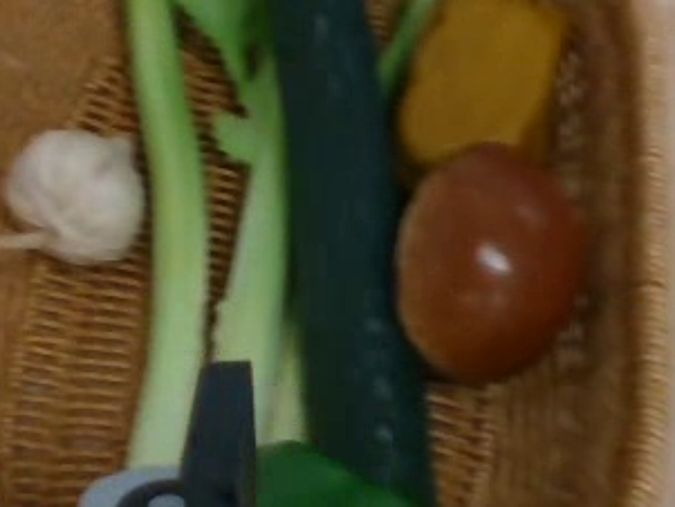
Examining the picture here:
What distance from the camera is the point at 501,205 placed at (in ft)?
1.397

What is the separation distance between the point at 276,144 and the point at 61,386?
116 mm

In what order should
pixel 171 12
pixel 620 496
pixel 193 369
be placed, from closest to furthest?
pixel 620 496, pixel 193 369, pixel 171 12

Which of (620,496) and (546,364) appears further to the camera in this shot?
(546,364)

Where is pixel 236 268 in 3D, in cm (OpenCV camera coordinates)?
(-3.5, 0.5, 46.7)

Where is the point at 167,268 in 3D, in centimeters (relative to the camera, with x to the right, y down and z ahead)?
(-5.9, 0.5, 47.1)

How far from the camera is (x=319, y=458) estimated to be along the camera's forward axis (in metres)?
0.369

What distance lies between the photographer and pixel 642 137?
1.440 ft

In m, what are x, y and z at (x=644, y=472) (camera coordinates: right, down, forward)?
(0.088, 0.063, 0.389)

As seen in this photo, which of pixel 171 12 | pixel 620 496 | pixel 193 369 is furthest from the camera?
pixel 171 12

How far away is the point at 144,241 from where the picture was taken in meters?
0.503

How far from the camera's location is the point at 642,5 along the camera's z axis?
46.0 centimetres

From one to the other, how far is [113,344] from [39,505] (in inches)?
2.50

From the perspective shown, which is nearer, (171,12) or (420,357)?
(420,357)

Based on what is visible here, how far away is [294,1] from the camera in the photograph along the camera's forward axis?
46.6 cm

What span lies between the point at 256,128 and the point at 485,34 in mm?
91

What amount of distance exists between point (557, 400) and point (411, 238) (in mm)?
82

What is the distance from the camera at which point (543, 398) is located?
1.522ft

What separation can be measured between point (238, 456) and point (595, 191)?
0.340 m

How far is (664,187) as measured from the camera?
43.1 centimetres

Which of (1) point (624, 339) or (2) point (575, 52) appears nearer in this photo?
(1) point (624, 339)

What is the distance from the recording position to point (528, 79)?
1.548 ft

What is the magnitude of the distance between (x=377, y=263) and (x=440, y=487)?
0.268 feet
